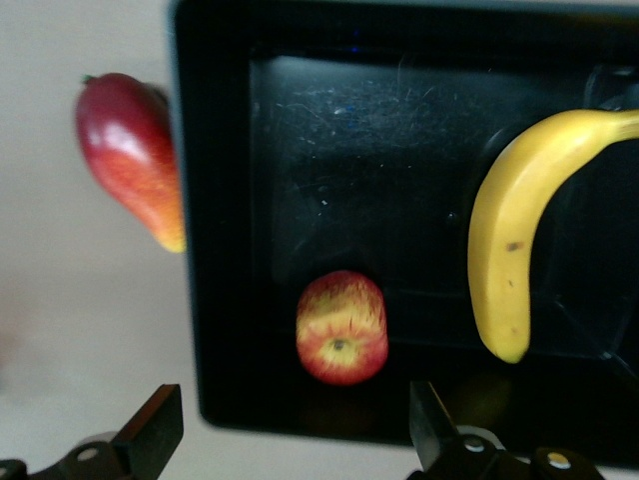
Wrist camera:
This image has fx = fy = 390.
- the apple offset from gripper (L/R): 2 cm right
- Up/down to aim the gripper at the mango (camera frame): Up
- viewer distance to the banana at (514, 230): 25 cm
